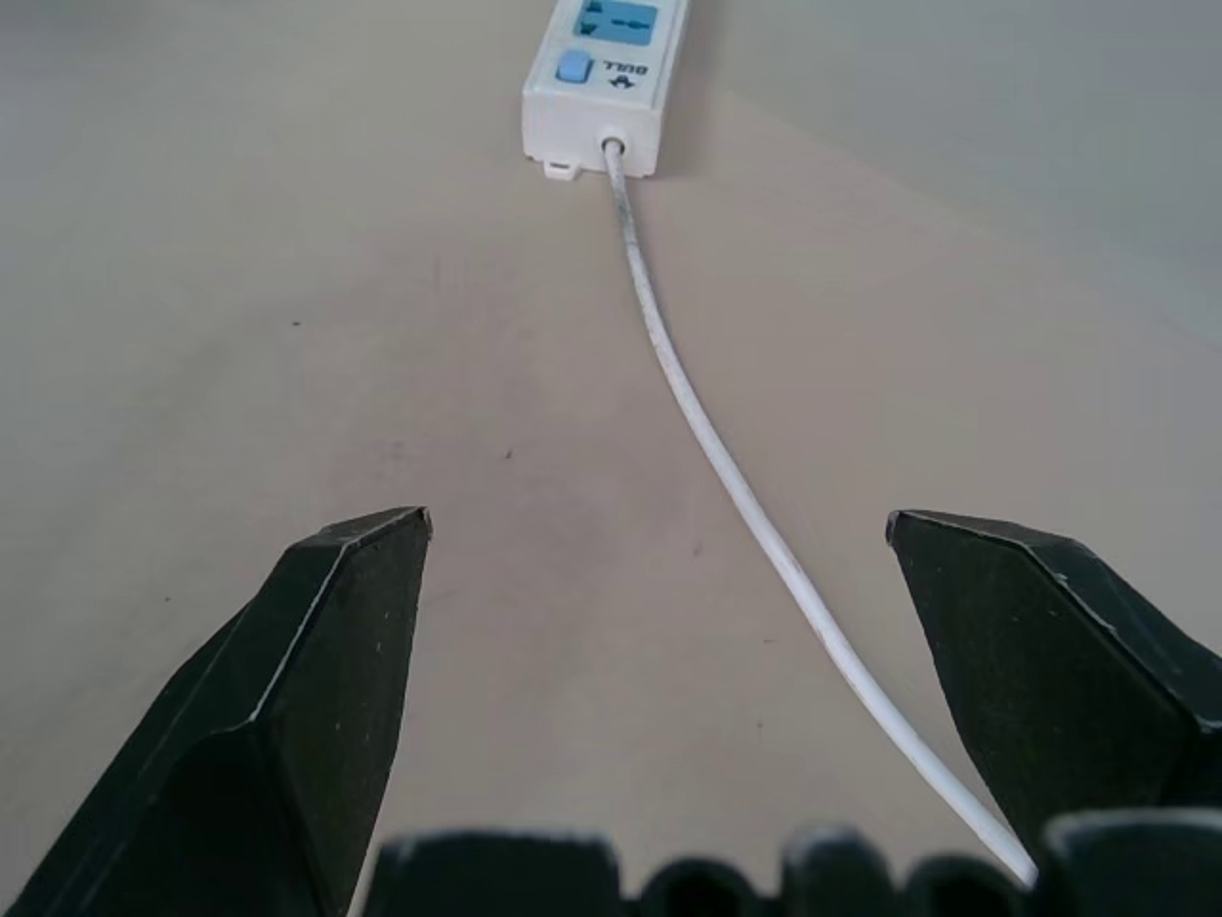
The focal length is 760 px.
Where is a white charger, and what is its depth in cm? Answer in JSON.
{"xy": [596, 86], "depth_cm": 31.3}
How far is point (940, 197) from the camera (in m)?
0.342
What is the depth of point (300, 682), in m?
0.065
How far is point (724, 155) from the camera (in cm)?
34.0
